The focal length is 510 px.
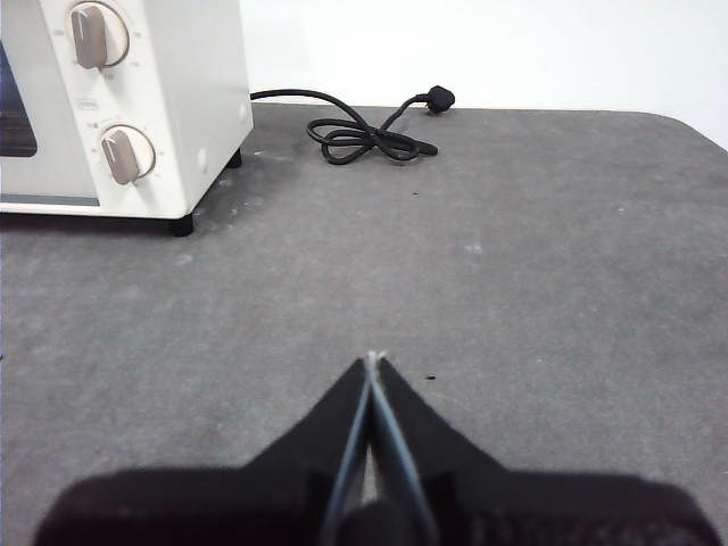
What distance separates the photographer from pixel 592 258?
0.398 meters

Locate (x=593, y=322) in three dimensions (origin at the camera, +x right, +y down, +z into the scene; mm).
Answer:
(143, 33, 334)

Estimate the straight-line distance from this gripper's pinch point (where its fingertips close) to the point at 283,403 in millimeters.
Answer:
152

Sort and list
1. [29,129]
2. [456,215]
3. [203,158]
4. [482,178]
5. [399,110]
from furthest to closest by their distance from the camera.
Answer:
[399,110] > [482,178] > [456,215] > [203,158] > [29,129]

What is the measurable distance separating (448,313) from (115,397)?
201mm

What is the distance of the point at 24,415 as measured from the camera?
0.260 metres

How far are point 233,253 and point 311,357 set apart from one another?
0.438 feet

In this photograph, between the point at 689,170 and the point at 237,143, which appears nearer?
the point at 237,143

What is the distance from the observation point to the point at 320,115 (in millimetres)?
678

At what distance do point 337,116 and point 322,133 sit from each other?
8.6cm

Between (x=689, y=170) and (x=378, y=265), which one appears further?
(x=689, y=170)

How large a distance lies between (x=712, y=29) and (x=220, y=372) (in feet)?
2.346

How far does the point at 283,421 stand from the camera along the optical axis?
0.262 m

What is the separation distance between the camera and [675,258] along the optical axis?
1.314 ft

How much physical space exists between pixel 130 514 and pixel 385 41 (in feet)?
2.297

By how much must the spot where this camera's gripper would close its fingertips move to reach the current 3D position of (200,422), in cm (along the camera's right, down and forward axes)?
(-8.7, 5.1, 12.6)

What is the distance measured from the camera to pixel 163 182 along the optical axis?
36.6 centimetres

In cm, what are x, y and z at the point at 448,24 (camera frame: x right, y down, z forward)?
(9.6, -31.4, 65.5)

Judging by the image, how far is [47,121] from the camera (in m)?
0.344

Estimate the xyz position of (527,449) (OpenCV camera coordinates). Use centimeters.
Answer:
(7.5, 8.7, 25.2)

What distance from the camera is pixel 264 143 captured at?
59.1cm

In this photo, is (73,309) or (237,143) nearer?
(73,309)

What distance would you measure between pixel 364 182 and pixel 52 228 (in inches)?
10.74

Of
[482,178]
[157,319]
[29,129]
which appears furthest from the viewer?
[482,178]

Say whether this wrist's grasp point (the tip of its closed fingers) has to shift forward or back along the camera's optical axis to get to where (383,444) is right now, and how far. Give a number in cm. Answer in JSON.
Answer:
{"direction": "back", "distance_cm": 3.3}

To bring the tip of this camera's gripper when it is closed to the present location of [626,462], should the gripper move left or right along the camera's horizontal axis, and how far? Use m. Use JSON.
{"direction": "right", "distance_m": 0.122}

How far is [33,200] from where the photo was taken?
37.6cm
